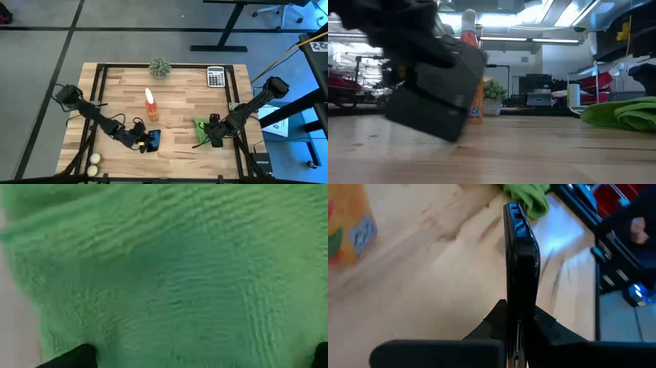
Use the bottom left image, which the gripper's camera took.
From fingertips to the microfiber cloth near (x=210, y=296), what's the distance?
2.2cm
